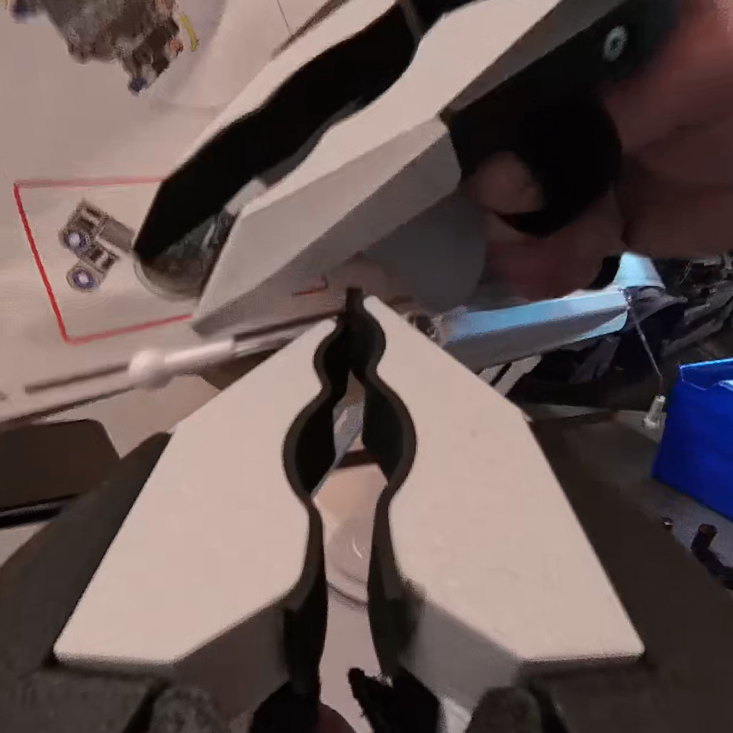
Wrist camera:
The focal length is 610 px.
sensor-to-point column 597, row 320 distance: 32 cm.
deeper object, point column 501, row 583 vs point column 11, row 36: Point column 11, row 36.
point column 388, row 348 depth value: 11 cm.
